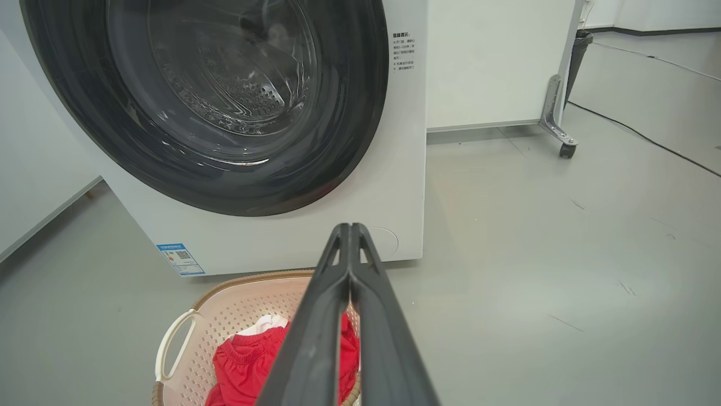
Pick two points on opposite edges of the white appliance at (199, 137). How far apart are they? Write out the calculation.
Physical size ~ 60.0 cm
Edges: (78, 137), (424, 137)
Size in pixels = 424 - 78 = 346 px
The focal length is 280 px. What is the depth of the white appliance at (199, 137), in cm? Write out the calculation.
Distance from the camera = focal length * physical size / size in pixels = 280 * 60.0 / 346 = 48.6 cm
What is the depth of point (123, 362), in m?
0.569
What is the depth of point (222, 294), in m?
0.495
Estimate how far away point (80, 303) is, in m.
0.731
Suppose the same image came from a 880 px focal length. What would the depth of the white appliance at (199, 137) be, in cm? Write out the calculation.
Distance from the camera = focal length * physical size / size in pixels = 880 * 60.0 / 346 = 152.6 cm
